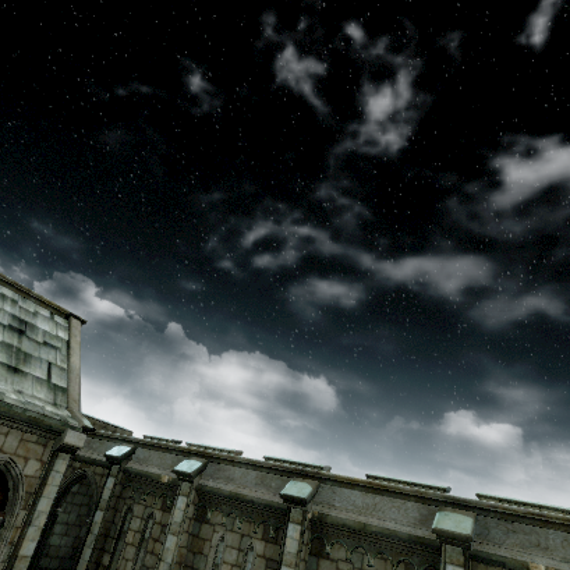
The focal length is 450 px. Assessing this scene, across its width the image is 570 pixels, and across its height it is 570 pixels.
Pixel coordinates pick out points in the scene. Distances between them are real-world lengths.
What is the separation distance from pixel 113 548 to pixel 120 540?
29 centimetres

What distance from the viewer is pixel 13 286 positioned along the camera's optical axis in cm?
1253

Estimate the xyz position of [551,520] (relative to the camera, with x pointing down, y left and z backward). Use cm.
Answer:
(468, -525, -963)

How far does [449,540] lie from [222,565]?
608cm

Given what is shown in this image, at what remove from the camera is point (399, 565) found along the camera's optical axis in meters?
10.6

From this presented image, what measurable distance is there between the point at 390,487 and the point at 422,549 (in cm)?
136

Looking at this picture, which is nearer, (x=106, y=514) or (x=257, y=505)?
(x=257, y=505)

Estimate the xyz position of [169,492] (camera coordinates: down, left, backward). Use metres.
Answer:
(6.45, 3.69, -14.03)

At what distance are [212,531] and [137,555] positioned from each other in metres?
2.74

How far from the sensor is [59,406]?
11.9 m

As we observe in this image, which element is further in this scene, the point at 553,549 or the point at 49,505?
the point at 49,505

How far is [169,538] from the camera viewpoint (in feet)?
42.3

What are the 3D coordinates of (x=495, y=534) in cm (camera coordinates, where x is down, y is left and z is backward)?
(521, -434, -1003)

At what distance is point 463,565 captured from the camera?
975cm

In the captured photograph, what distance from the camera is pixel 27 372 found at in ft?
37.7

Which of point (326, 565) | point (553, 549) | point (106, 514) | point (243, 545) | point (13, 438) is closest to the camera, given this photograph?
point (553, 549)

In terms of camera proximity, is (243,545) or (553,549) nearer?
(553,549)

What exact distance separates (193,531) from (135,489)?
2.73m

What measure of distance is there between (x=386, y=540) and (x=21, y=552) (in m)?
8.47

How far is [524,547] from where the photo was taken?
974cm

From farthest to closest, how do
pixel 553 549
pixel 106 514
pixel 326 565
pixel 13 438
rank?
1. pixel 106 514
2. pixel 326 565
3. pixel 13 438
4. pixel 553 549

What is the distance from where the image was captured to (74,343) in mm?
13617

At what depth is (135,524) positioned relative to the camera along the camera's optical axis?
46.1 feet
